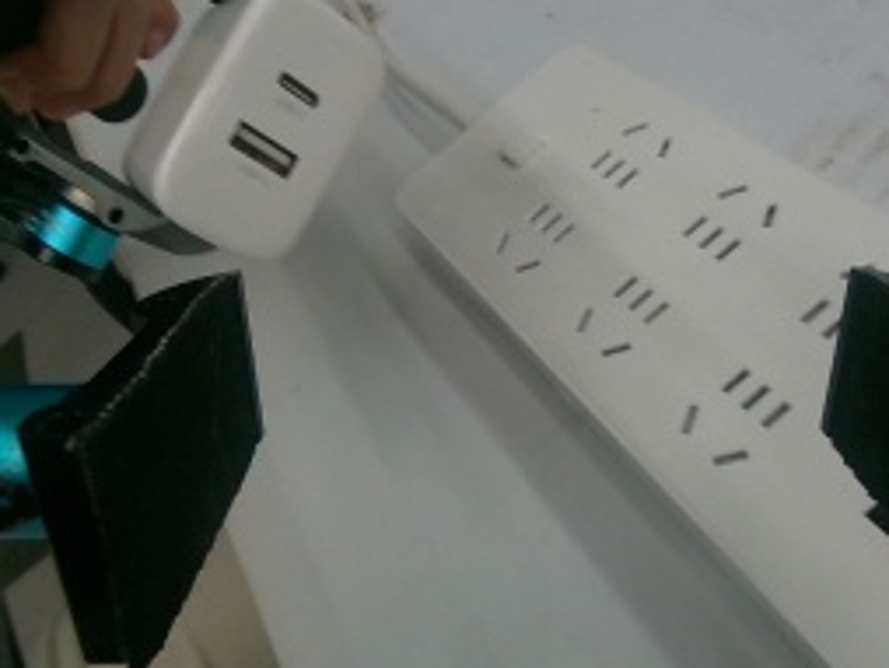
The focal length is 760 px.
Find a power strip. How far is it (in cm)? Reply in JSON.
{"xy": [656, 250], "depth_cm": 20.9}
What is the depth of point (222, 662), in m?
0.376
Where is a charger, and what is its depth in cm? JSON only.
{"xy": [274, 82], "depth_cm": 13.5}
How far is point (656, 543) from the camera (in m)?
0.199
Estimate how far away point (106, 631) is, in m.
0.075
